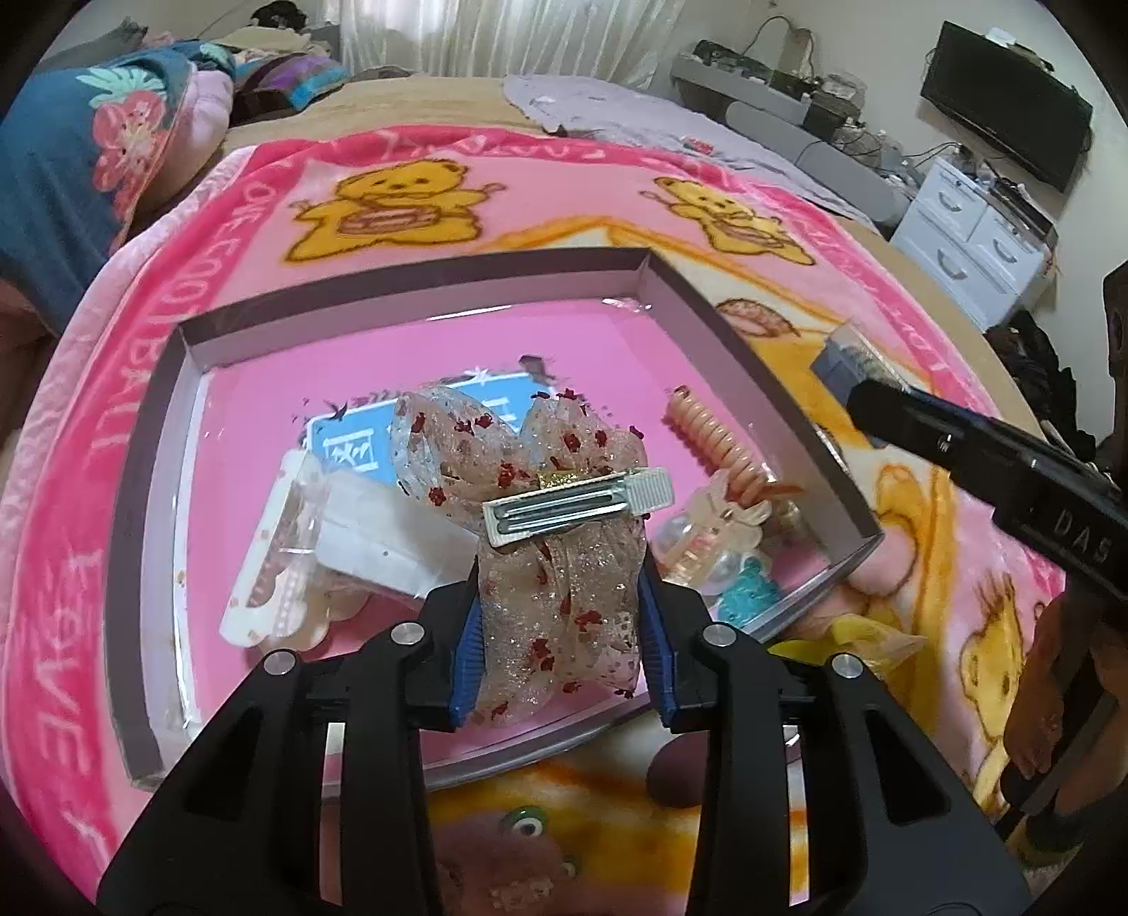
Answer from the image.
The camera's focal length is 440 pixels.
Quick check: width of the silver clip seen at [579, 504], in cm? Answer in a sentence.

A gripper closing on the silver clip seen at [579, 504] needs an opening of about 1.0 cm.

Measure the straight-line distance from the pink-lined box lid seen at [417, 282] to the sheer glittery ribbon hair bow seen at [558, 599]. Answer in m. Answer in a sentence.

distance from the pink-lined box lid seen at [417, 282] to the sheer glittery ribbon hair bow seen at [558, 599] is roughly 0.197 m

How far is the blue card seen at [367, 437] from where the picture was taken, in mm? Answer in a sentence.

In camera coordinates, the blue card seen at [367, 437] has a depth of 182 mm.

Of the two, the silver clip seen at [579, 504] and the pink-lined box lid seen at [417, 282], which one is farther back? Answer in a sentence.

Comparing the silver clip seen at [579, 504] with the pink-lined box lid seen at [417, 282], the object at greater depth is the pink-lined box lid.

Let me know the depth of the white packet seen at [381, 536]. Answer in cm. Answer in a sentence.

The estimated depth of the white packet seen at [381, 536] from the camera is 12.4 cm.

